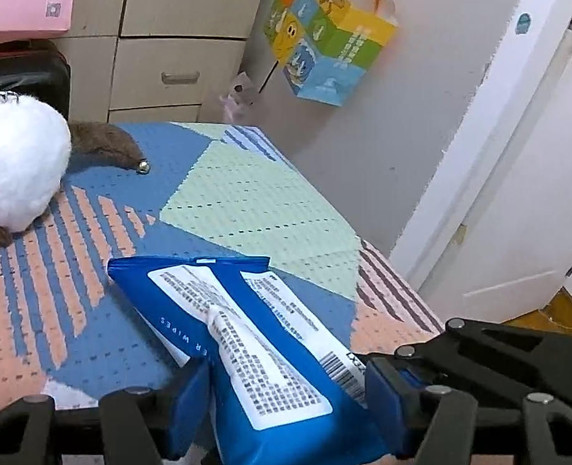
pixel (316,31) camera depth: 0.761 m
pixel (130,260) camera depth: 0.193 m
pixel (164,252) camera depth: 0.246 m
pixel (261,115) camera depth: 1.137 m
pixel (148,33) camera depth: 0.964 m
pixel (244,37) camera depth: 1.122 m
